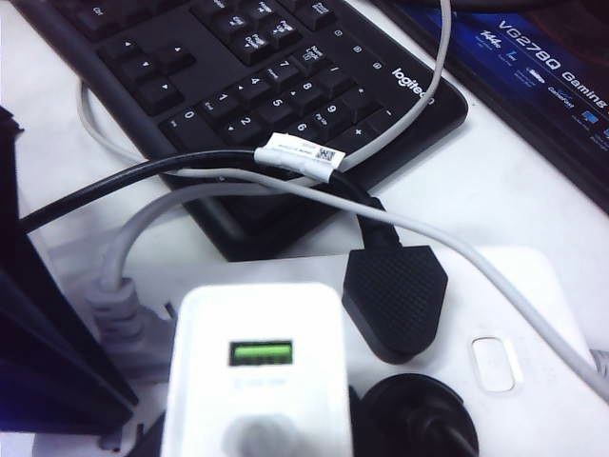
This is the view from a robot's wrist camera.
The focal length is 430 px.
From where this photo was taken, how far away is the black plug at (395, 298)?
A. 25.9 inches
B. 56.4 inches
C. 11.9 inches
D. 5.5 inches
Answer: D. 5.5 inches
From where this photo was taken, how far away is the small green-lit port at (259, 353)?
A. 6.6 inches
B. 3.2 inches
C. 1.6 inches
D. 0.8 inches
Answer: B. 3.2 inches
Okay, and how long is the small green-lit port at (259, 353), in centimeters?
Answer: 1.2 centimeters
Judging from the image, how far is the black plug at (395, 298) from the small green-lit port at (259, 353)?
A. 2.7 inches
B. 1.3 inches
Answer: A. 2.7 inches
